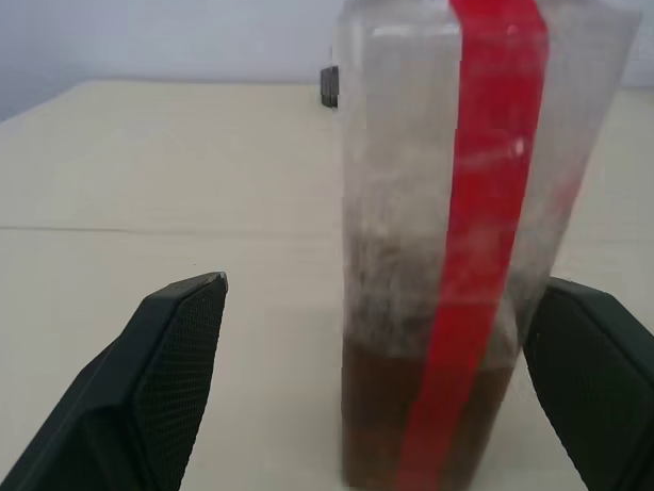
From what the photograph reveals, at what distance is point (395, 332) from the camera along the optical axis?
9.1 cm

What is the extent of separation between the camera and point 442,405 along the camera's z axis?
0.100 m

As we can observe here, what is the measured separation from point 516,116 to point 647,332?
0.135ft

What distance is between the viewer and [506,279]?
3.08 inches

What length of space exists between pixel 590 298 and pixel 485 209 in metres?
0.026

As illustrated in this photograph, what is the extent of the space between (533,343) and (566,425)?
1.8cm

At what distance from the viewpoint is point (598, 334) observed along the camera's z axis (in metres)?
0.069

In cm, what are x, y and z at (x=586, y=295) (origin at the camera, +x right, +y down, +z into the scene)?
(4.8, 0.9, 7.7)

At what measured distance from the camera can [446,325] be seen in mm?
85

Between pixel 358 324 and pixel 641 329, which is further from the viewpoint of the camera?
pixel 358 324

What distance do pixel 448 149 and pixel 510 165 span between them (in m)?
0.011

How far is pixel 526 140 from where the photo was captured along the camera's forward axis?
6.8 cm

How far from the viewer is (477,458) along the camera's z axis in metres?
0.115

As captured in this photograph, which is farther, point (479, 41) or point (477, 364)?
point (477, 364)

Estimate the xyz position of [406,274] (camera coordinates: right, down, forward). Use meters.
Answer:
(0.016, 0.006, 0.083)

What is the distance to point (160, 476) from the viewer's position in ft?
0.208

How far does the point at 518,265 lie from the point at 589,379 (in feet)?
0.073

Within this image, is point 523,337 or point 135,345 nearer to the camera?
point 135,345

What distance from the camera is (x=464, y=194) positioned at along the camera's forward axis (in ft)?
0.239

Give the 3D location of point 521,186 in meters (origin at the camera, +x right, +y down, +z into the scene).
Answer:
(0.033, -0.010, 0.072)
